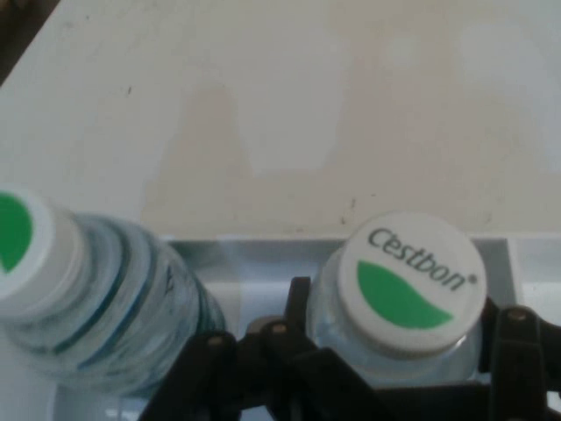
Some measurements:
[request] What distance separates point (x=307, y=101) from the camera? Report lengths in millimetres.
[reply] It's 361 mm away.
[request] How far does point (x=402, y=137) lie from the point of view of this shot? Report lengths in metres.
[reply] 0.35 m or so.
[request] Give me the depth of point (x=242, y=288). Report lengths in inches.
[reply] 12 in.
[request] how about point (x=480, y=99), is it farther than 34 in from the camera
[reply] nope
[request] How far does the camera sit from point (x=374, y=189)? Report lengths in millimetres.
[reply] That's 334 mm.
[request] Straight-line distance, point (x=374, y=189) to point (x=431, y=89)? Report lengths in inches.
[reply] Roughly 3 in.
